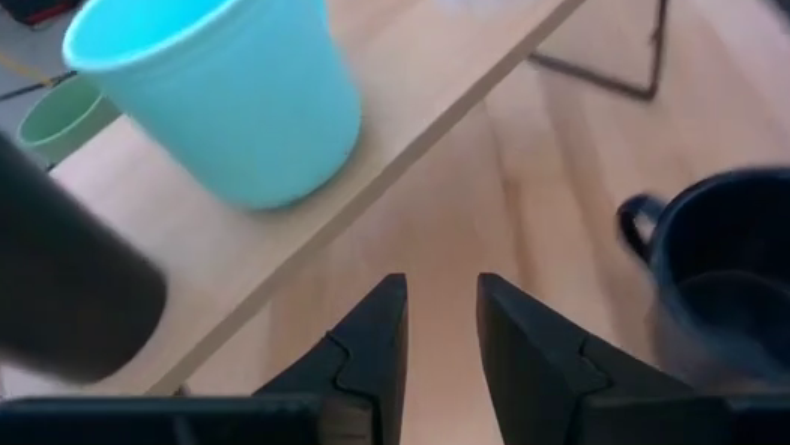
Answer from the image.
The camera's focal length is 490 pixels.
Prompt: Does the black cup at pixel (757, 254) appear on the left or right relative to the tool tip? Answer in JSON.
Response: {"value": "right"}

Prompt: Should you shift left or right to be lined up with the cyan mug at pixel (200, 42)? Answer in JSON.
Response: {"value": "left"}

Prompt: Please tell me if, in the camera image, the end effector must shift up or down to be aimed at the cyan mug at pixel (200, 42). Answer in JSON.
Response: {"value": "up"}

